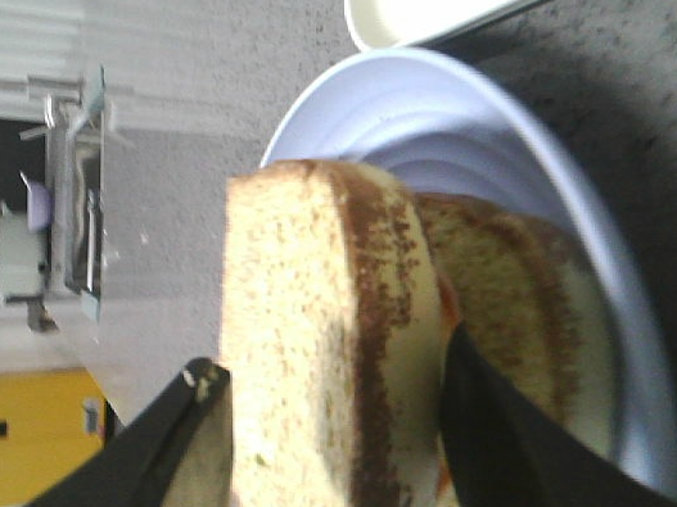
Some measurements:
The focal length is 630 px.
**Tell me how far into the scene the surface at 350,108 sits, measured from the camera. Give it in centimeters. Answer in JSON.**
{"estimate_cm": 22}

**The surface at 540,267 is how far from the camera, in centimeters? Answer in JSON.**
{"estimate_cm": 14}

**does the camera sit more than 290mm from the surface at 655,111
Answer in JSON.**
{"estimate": false}

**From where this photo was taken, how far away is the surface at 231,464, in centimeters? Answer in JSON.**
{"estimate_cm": 11}

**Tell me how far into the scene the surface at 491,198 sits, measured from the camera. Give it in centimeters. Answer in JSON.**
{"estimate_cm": 19}

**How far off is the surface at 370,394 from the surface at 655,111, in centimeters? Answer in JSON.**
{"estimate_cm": 9}

